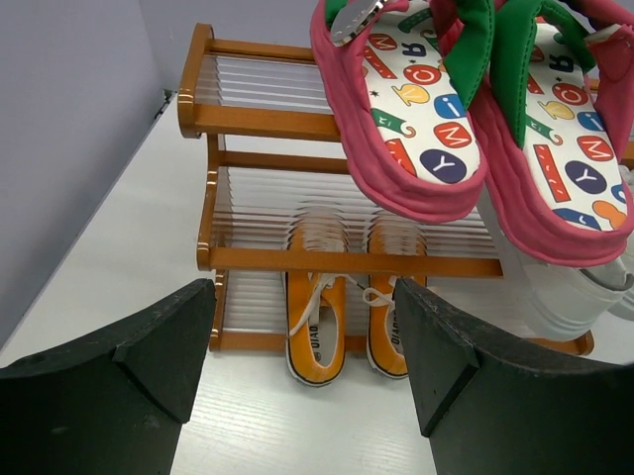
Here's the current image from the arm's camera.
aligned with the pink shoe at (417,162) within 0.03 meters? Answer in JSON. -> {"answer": false}
